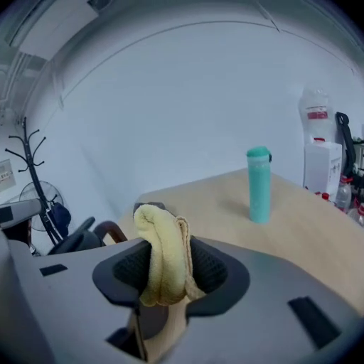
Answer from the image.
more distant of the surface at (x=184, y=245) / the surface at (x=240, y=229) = The surface at (x=240, y=229).
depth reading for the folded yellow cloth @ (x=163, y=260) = 78 mm.
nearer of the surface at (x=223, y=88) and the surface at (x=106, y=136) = The surface at (x=223, y=88).
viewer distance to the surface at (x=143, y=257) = 78 mm.
